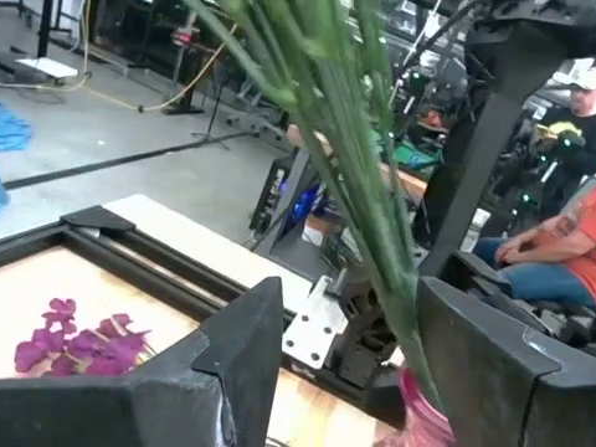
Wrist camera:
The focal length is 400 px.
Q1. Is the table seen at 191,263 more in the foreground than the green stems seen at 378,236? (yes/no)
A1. no

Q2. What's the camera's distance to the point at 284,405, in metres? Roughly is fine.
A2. 0.38 metres

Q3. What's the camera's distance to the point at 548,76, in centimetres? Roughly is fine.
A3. 32 centimetres

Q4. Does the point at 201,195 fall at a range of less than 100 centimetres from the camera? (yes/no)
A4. no

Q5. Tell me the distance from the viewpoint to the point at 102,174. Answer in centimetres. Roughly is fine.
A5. 249 centimetres

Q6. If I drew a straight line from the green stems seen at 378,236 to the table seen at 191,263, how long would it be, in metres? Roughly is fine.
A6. 0.43 metres

